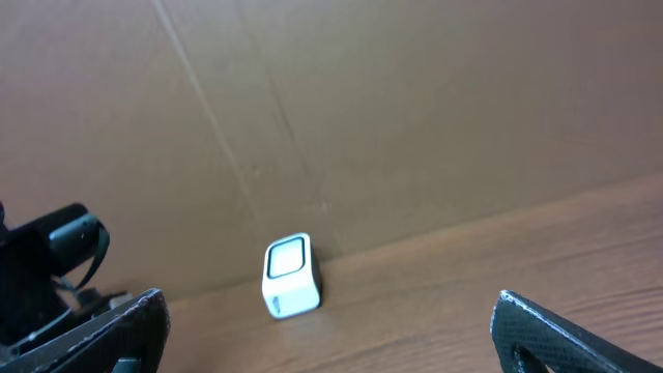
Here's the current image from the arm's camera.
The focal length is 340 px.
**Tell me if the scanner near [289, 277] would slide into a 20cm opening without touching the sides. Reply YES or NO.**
YES.

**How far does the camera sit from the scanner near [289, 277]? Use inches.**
22in.

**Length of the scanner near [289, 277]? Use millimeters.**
140mm.

